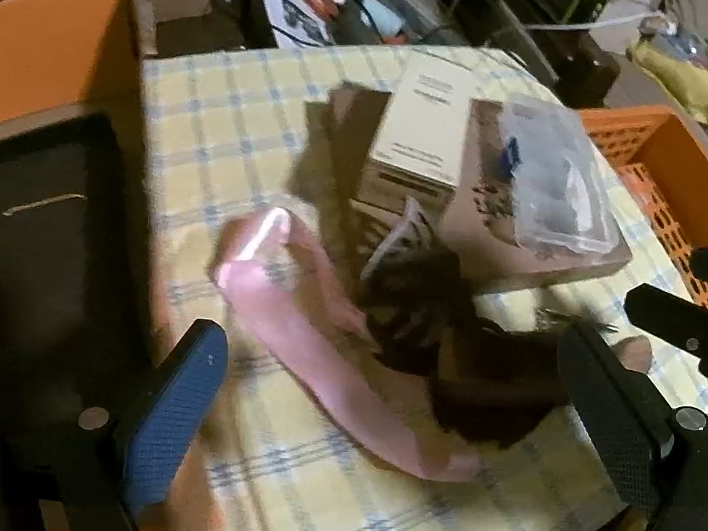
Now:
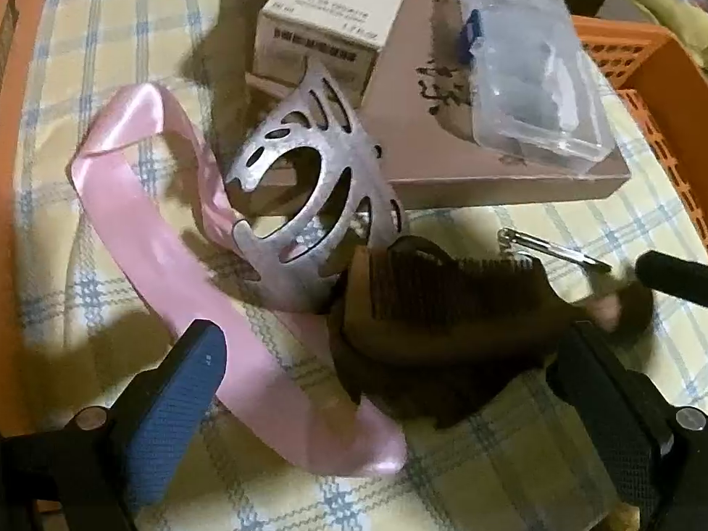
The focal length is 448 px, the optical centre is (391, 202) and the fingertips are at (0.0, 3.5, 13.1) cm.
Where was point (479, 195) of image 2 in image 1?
[521, 283]
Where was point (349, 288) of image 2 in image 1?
[440, 356]
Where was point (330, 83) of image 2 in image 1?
[423, 216]
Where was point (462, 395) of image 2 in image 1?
[517, 425]
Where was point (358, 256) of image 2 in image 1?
[445, 333]
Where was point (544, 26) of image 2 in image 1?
[565, 141]
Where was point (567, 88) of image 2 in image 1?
[583, 195]
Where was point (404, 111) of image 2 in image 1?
[468, 227]
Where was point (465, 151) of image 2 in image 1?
[510, 252]
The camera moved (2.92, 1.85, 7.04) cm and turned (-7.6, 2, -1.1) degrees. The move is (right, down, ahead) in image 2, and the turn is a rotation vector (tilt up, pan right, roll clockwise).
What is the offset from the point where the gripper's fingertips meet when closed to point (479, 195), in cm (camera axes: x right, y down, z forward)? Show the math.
Match in image 1: (521, 283)
Lens distortion: too large to triangulate
Estimated depth: about 19.2 cm
Right of the camera = (x - centre x) * depth / focal length = (479 - 391) * 19.2 / 448 = 3.8 cm
Down from the camera = (y - centre y) * depth / focal length = (195 - 202) * 19.2 / 448 = -0.3 cm
Offset = (right, down, depth) - fingertips = (3.8, -0.3, 19.2) - (0.0, 3.5, 13.1) = (3.8, -3.8, 6.1) cm
Would closing now pinch that exact spot? no
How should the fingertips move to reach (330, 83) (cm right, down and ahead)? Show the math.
Match in image 1: (423, 216)
Lens distortion: small
Corrected for the turn = (423, 216) rotated by (7.6, -2, 1.1) degrees = (408, 157)
Shift in x = 408 - 330 = 78 px
Pixels from centre = 408 - 391 = 17 px
Depth = (focal length * move right - pixels from centre * move ahead) / shift = (448 * 2.92 - 17 * 7.04) / 78 = (1308.16 - 119.68) / 78 = 1188.48 / 78 = 15.2 cm
Right of the camera = (x - centre x) * depth / focal length = (330 - 391) * 15.2 / 448 = -2.1 cm
Down from the camera = (y - centre y) * depth / focal length = (83 - 202) * 15.2 / 448 = -4.0 cm
Offset = (right, down, depth) - fingertips = (-2.1, -4.0, 15.2) - (0.0, 3.5, 13.1) = (-2.1, -7.5, 2.1) cm
Would closing now pinch that exact spot? no
